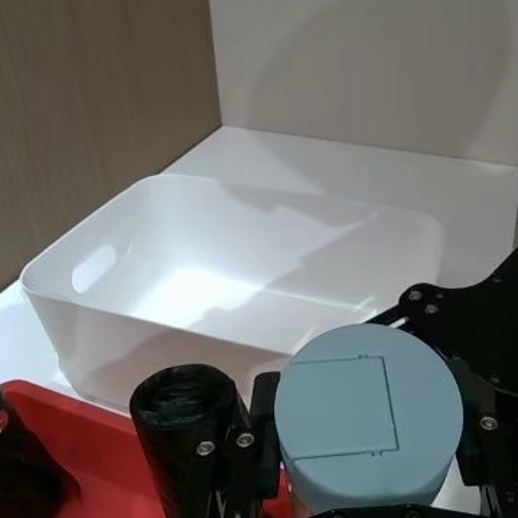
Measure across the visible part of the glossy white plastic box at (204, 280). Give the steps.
Actual span ≈ 26.8 cm
Edges: (62, 367), (338, 199)
Apparent span = √((338 - 62)² + (367 - 199)²) = 323 px
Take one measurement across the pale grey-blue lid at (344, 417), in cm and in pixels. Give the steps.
Actual span ≈ 5.0 cm
Edges: (277, 423), (461, 408)
Apparent span = √((461 - 277)² + (423 - 408)²) = 185 px
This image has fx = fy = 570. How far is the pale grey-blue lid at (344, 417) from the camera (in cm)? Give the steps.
Distance from the camera = focal length · actual span / apparent span = 570 · 5.0 / 185 = 15.4 cm
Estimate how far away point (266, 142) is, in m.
0.887
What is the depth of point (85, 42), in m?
0.637
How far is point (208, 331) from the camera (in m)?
0.535
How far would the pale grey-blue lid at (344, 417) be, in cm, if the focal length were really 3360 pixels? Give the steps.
Distance from the camera = focal length · actual span / apparent span = 3360 · 5.0 / 185 = 90.8 cm
